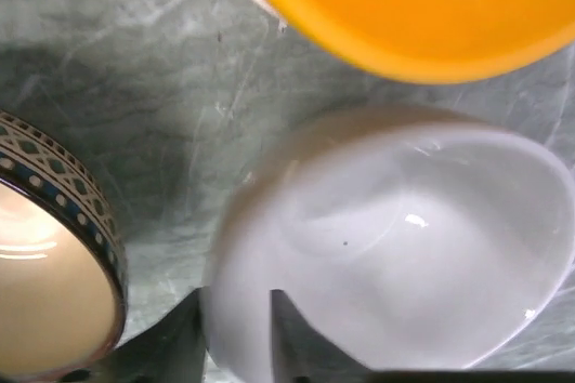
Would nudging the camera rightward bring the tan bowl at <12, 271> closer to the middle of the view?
No.

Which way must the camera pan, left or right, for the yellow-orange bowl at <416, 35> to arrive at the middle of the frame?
Right.

